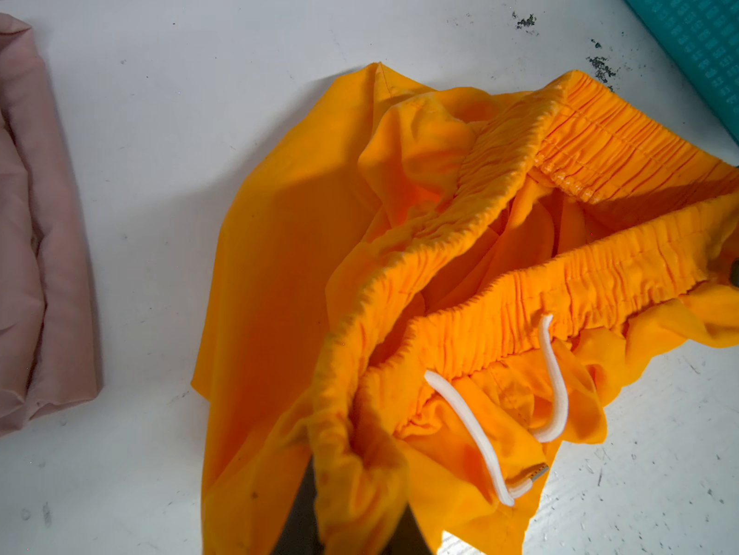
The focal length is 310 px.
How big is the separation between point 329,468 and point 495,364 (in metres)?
0.113

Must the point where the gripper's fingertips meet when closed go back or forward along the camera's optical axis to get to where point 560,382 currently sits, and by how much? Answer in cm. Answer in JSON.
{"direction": "forward", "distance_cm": 5.8}

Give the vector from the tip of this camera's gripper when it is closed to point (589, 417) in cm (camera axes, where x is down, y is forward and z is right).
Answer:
(1.5, 6.6, 11.4)

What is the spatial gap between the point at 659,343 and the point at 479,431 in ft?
0.358

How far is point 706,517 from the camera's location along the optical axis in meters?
0.242

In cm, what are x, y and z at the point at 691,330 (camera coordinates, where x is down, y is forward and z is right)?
(2.5, 16.9, 16.0)

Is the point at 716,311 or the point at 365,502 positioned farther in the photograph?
the point at 716,311

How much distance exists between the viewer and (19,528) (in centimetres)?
16.0

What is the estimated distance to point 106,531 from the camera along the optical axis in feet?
0.552

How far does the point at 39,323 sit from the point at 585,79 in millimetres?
338

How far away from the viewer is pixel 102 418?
0.588ft

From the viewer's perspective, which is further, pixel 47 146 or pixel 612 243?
pixel 47 146

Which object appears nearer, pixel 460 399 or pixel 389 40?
pixel 460 399

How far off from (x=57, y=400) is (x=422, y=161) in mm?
237

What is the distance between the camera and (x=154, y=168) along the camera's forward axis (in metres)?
0.221

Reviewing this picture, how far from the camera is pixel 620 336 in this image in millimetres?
170

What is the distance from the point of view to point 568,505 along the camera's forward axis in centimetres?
22.4

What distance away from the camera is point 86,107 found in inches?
8.68

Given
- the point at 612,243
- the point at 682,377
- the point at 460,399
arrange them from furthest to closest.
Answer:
the point at 682,377 → the point at 612,243 → the point at 460,399

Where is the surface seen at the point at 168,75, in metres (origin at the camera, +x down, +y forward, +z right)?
(-0.155, 0.240, -0.165)

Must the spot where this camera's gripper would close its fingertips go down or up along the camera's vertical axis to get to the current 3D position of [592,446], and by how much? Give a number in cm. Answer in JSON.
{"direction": "down", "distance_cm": 6.3}

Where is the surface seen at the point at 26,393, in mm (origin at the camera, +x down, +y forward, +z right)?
(59, 157, -187)

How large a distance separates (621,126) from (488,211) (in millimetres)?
129

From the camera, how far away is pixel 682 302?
17.2cm

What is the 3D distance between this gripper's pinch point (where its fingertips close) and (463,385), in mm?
75

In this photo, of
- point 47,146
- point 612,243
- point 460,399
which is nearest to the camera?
point 460,399

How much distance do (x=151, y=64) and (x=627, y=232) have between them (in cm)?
35.0
